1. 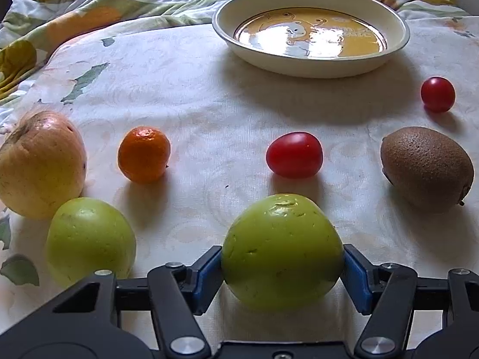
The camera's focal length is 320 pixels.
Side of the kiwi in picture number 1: right.
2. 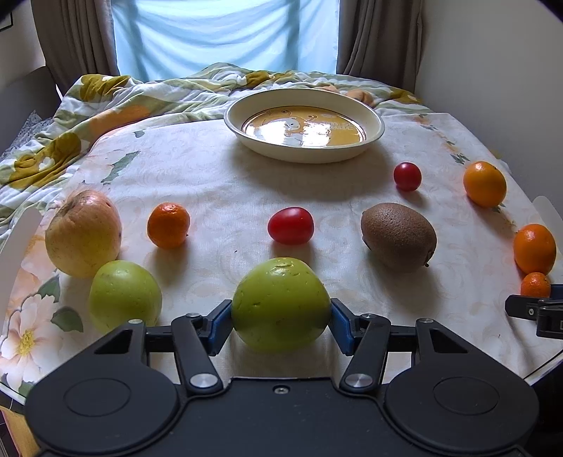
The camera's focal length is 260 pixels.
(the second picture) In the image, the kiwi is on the right.
